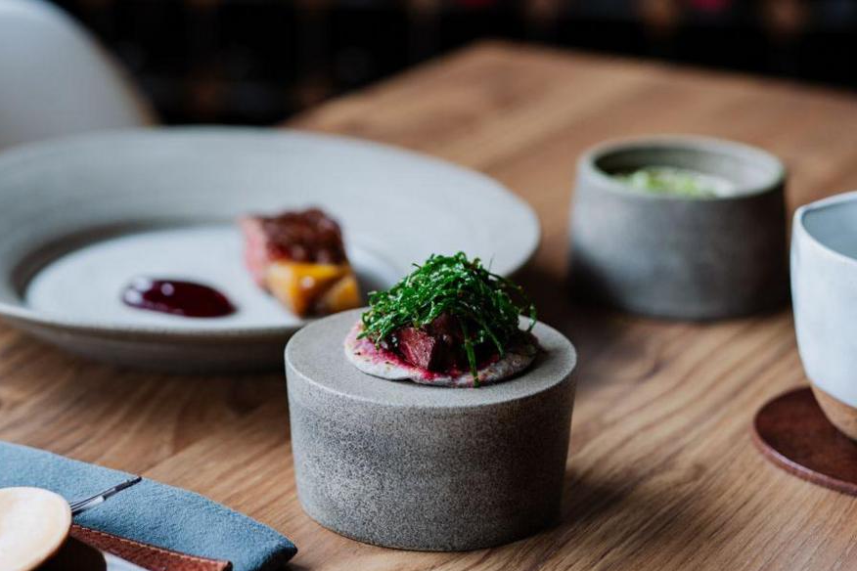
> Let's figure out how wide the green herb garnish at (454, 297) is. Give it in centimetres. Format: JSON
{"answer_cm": 5.4}
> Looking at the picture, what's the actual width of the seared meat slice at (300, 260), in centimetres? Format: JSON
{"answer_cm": 4.0}
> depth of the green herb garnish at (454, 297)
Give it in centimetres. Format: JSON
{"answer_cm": 59.6}
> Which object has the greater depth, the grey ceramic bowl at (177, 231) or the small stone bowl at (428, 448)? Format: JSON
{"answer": "grey ceramic bowl"}
